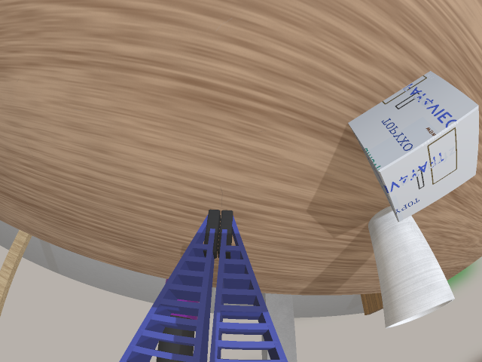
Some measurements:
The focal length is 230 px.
the box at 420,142 forward separation from the gripper tips along the gripper's axis: 6 mm
the surface at 74,69 forward separation from the gripper tips along the gripper's axis: 47 mm
the surface at 309,87 forward separation from the gripper tips along the gripper's axis: 49 mm
